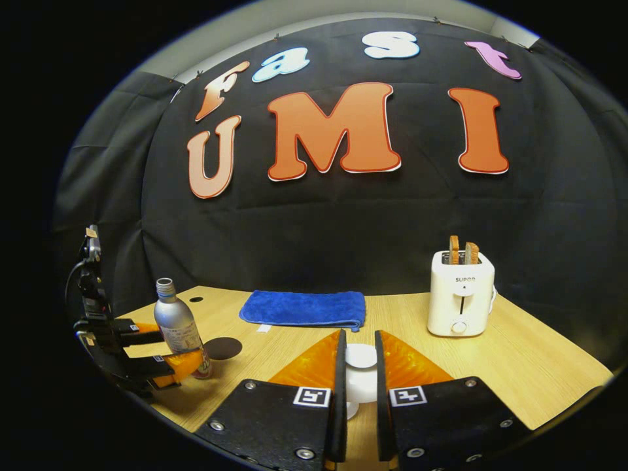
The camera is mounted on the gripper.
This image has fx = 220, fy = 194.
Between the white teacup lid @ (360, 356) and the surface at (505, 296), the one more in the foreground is the white teacup lid @ (360, 356).
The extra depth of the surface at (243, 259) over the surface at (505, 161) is 335 mm.
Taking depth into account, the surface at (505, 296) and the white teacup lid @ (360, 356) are 636 mm apart.
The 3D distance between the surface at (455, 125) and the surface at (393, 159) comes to 208 mm.
